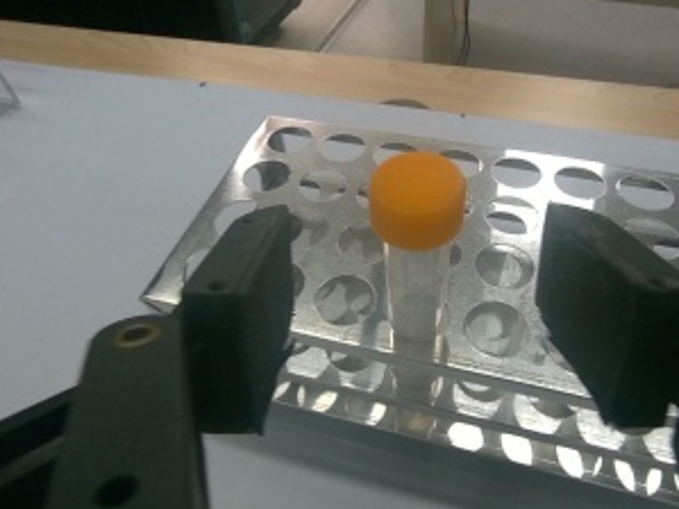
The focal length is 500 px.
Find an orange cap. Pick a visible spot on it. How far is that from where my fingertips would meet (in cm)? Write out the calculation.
Where the fingertips would meet: pixel (420, 276), depth: about 11.2 cm
Orange cap: pixel (416, 192), depth: about 10.2 cm
Forward = object depth - fingertip depth = 10.2 - 11.2 = -1.0 cm
Right of the fingertips: about -0.1 cm
Down from the fingertips: about -1.8 cm
Total distance = sqrt(forward^2 + right^2 + down^2) = sqrt((-1.0)^2 + (-0.1)^2 + (-1.8)^2) = 2.1 cm
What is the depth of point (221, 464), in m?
0.192
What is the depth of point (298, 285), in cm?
15.8
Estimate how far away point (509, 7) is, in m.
2.059
